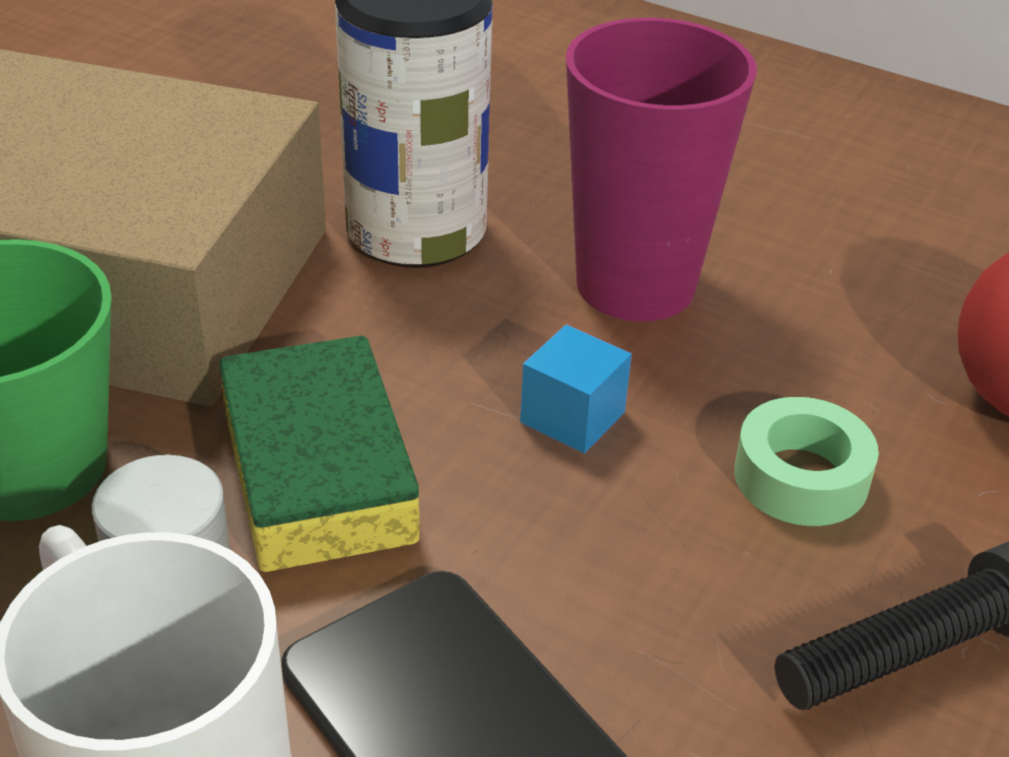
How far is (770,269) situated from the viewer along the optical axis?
0.665 meters

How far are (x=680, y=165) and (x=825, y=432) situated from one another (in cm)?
12.0

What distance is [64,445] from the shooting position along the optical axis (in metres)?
0.511

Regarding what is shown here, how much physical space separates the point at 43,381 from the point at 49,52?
0.380 m

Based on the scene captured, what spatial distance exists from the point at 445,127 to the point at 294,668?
248 mm

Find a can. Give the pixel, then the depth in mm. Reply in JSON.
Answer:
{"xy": [415, 126], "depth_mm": 604}

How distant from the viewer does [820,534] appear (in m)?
0.537

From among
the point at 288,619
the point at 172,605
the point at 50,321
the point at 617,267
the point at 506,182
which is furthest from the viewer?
the point at 506,182

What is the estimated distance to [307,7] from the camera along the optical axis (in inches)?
33.55

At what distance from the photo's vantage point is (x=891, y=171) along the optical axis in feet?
2.406

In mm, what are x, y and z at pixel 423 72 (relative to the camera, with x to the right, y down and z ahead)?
(-33, -125, 588)

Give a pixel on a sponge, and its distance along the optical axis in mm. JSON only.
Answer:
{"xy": [318, 453], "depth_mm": 519}

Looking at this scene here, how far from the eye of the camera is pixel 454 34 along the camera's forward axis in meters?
0.583

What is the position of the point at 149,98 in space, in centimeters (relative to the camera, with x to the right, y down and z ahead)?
(-15.6, -12.3, 62.9)

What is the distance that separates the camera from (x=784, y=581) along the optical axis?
20.42 inches

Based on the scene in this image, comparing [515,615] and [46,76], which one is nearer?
[515,615]

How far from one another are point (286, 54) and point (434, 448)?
1.095 ft

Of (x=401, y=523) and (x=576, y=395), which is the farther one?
(x=576, y=395)

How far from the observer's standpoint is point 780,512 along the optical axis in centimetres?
53.9
